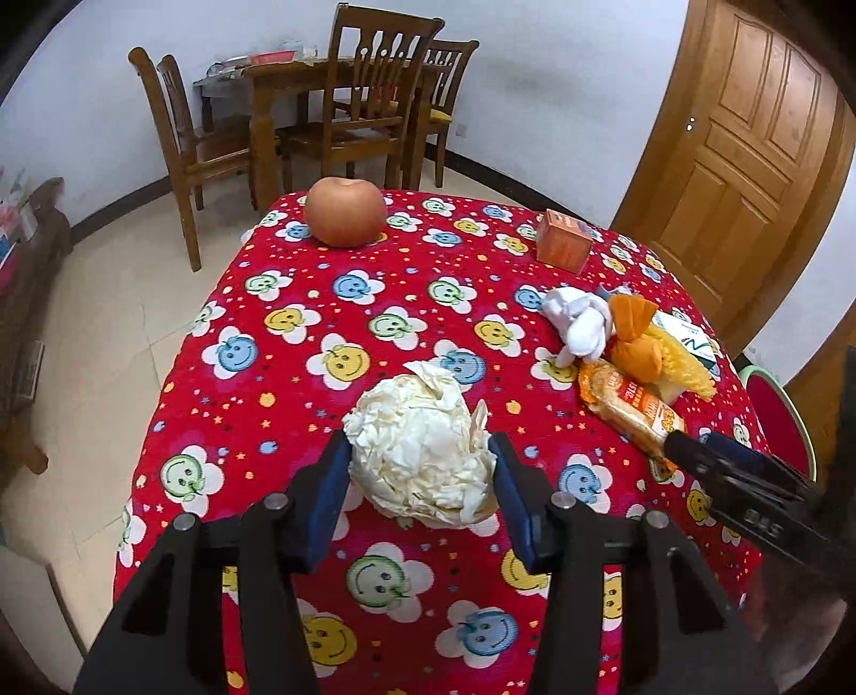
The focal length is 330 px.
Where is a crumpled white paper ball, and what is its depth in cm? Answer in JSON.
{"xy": [423, 455], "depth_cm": 9.8}
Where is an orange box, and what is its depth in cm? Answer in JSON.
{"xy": [565, 244], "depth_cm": 28.7}
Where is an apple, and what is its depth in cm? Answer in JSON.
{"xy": [345, 211], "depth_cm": 25.2}
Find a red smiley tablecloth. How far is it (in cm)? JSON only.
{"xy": [300, 385], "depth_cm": 18.3}
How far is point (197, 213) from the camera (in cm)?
133.9
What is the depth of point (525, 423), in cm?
19.0
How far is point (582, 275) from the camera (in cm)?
30.9
